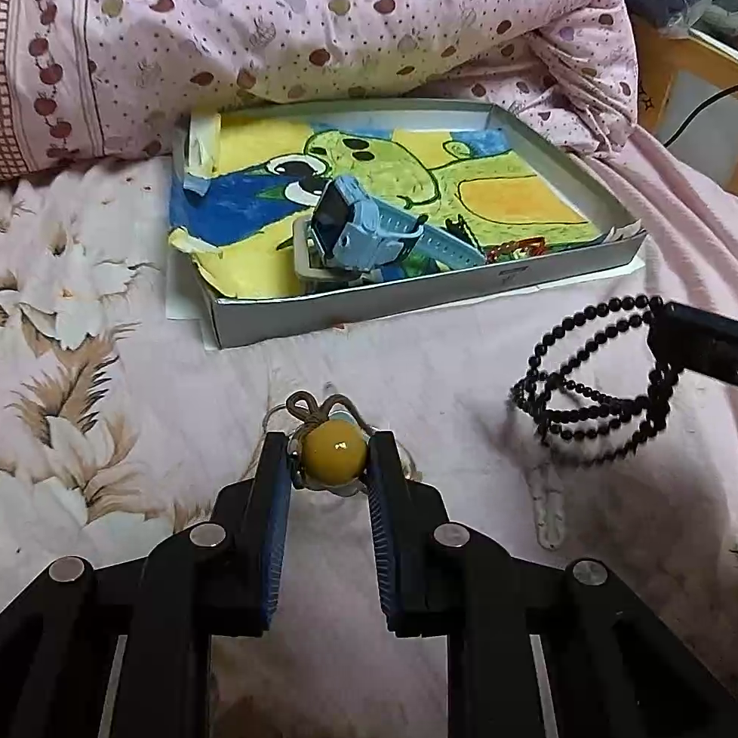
Operator: If someone wrongly assumed the blue watch at (360, 233) and the yellow bead at (335, 447) were equally far from the camera, would they underestimate or overestimate how big the blue watch at (360, 233) is compared with the yellow bead at (335, 447)?
Robot: underestimate
Operator: Going by the picture, should the grey shallow box at (238, 321) be shifted right or left to make it less off-centre?
Robot: right
